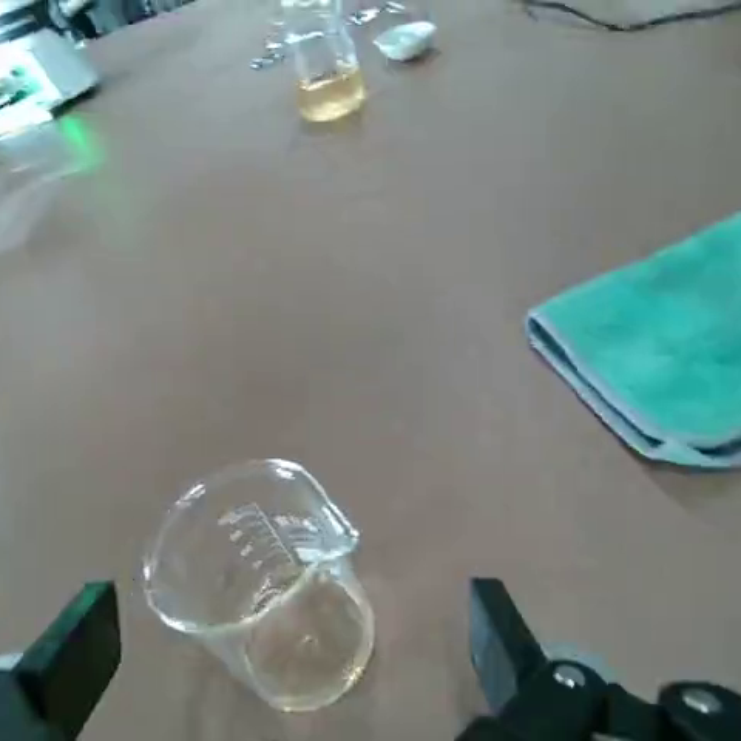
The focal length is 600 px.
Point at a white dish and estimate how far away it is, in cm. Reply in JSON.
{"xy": [403, 42], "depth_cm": 66.5}
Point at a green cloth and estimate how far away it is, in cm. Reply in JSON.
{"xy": [698, 338], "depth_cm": 25.7}
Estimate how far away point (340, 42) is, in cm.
57.9
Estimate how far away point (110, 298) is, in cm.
46.8
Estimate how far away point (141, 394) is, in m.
0.368
